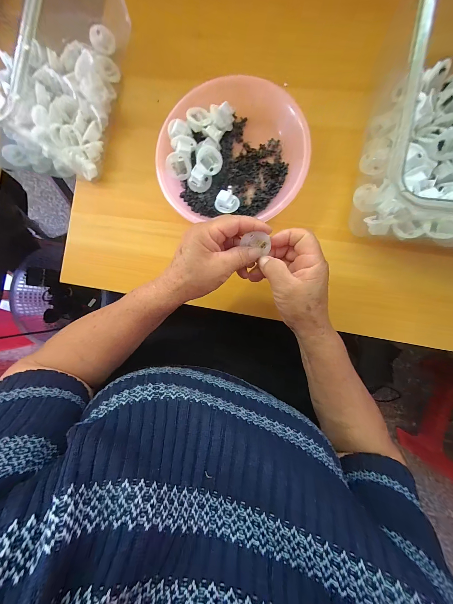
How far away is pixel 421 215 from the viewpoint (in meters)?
0.245

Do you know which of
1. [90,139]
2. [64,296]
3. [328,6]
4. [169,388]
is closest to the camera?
[169,388]

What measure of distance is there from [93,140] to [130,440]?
395 millimetres

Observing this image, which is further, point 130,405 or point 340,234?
point 340,234

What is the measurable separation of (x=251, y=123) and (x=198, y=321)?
1.273 feet

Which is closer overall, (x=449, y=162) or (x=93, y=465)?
(x=93, y=465)

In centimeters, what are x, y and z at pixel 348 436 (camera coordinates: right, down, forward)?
(13.4, 14.7, 24.4)

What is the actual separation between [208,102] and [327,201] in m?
0.206

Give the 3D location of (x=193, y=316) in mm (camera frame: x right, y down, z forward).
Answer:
(-80, 36, 538)

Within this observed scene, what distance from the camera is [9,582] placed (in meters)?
0.094

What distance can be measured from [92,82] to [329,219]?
1.200 feet

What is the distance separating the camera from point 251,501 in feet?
0.454

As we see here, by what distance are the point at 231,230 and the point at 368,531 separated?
0.757 ft

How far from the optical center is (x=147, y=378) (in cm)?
19.3

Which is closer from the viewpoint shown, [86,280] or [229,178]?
[229,178]

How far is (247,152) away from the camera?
1.003 feet

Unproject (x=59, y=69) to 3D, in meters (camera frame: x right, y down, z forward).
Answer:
(-0.245, -0.340, 0.326)

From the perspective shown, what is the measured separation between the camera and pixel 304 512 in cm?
13.2

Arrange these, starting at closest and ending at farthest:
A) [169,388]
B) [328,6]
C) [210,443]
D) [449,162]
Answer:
[210,443]
[169,388]
[449,162]
[328,6]

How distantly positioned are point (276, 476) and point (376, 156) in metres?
0.353

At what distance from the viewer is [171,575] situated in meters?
0.117

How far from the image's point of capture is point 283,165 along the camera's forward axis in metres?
0.295

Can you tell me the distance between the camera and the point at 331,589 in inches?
4.61
